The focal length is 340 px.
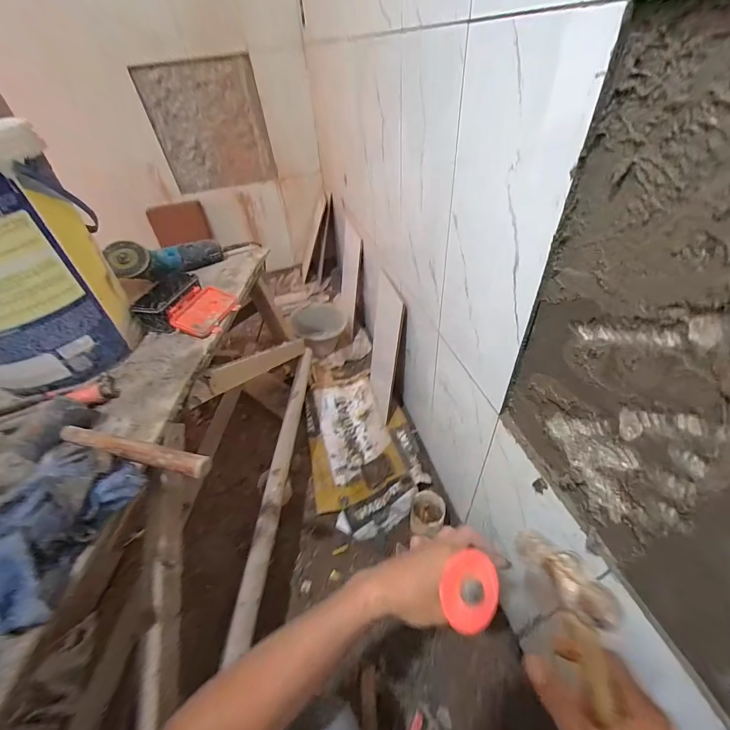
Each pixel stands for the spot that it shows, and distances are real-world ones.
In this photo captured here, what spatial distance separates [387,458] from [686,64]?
1073 mm

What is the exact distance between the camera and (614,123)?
0.297 metres

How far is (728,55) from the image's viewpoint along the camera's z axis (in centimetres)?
21.9

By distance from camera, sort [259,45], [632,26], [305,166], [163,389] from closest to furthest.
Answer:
[632,26]
[163,389]
[259,45]
[305,166]

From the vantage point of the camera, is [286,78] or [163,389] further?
[286,78]

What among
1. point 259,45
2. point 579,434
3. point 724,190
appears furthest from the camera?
point 259,45

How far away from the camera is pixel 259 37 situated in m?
1.475

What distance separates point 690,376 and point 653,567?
225 mm

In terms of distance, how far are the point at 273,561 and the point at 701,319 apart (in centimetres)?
107.4

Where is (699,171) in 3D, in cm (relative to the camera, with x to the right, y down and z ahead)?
(24.3, -14.1, 24.8)

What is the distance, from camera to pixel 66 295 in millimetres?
561

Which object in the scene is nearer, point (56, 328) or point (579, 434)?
point (579, 434)

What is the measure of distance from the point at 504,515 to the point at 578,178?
1.944ft

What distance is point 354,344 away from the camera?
62.99 inches

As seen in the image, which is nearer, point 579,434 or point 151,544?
point 579,434

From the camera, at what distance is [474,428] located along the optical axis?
71.0cm

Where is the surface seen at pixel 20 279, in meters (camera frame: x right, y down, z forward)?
(-0.518, -0.129, 0.513)

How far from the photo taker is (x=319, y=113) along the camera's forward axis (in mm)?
1619

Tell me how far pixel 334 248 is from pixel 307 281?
248 mm

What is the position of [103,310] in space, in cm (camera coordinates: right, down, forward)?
(-46.5, -9.6, 60.7)

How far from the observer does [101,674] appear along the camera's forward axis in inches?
25.85

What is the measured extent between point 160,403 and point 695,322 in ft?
2.282

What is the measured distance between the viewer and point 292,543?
40.08 inches
